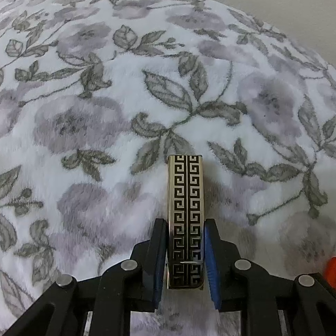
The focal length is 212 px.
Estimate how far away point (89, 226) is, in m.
0.117
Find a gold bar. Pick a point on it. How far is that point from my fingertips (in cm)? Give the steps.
Where the fingertips would meet: pixel (182, 226), depth: about 13.1 cm
Gold bar: pixel (186, 210), depth: about 11.7 cm
Forward = object depth - fingertip depth = 11.7 - 13.1 = -1.4 cm
Right of the fingertips: about 0.3 cm
Down from the fingertips: about -1.3 cm
Total distance = sqrt(forward^2 + right^2 + down^2) = sqrt((-1.4)^2 + 0.3^2 + (-1.3)^2) = 1.9 cm
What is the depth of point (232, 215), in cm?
13.4
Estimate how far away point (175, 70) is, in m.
0.171
